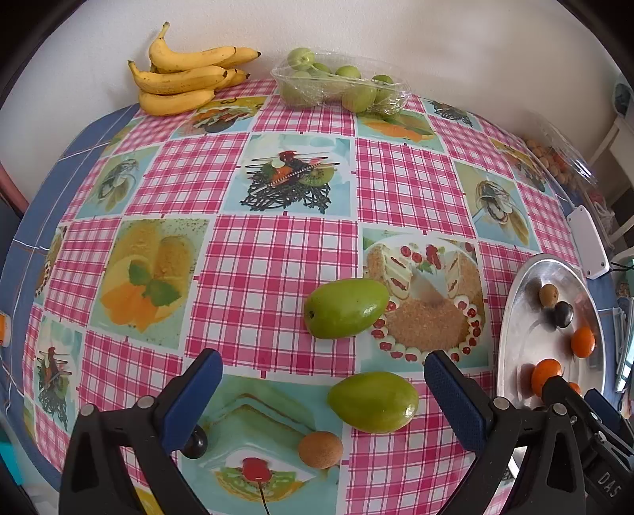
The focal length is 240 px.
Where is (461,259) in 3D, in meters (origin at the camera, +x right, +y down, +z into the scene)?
(0.128, -0.018, 0.195)

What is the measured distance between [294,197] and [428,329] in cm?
15.8

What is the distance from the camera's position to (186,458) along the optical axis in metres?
0.12

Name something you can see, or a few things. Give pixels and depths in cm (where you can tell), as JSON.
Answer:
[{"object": "loose brown fruit", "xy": [320, 450], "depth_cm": 11.9}, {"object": "bananas", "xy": [186, 75]}, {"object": "tablecloth", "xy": [277, 254], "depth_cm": 18.6}]

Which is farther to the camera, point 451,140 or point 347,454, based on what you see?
point 451,140

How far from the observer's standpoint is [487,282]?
7.41 inches

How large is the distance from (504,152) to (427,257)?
0.31 metres

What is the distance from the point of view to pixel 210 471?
4.68 inches

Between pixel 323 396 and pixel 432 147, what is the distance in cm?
30.1

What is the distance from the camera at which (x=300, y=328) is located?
16.6cm

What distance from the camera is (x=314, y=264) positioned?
18.5 centimetres

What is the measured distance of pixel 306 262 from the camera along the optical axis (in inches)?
7.30

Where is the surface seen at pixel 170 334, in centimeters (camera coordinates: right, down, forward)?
(-11.5, 4.3, 15.7)

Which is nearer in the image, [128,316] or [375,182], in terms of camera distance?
[128,316]

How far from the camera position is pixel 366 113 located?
0.27 meters

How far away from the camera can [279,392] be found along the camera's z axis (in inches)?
5.84

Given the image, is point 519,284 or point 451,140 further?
point 451,140

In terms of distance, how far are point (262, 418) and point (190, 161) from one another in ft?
0.88
